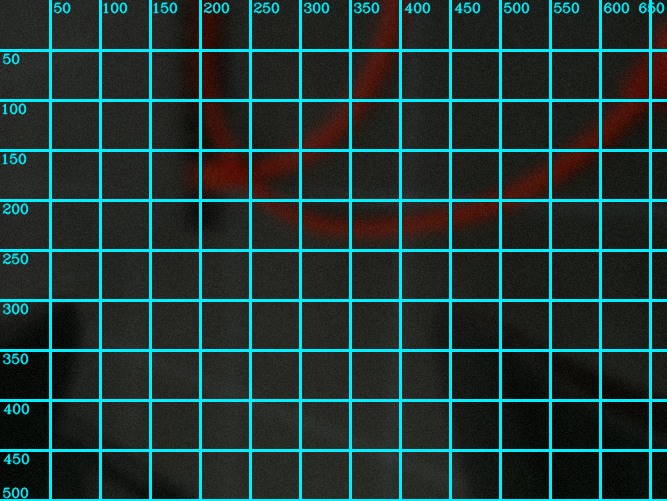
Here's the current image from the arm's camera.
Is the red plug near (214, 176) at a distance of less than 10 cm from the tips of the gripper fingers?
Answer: No
